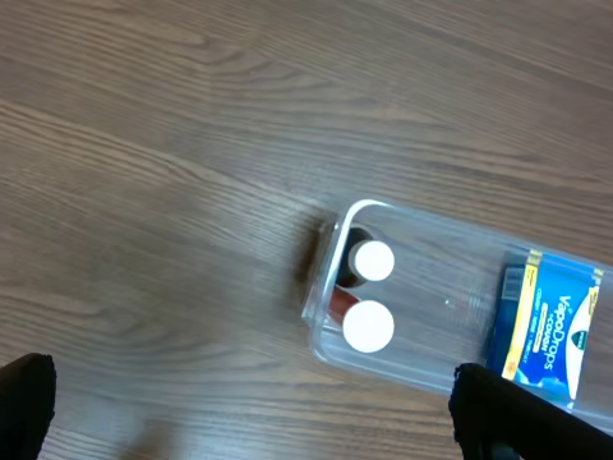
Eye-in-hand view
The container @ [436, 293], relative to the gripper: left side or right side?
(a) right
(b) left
a
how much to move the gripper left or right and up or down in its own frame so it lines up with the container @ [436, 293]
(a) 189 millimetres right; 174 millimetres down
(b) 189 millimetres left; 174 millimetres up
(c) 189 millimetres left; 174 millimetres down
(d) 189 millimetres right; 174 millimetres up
a
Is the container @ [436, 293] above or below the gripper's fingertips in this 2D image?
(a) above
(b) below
a
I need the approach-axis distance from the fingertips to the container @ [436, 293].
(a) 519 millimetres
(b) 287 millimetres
b
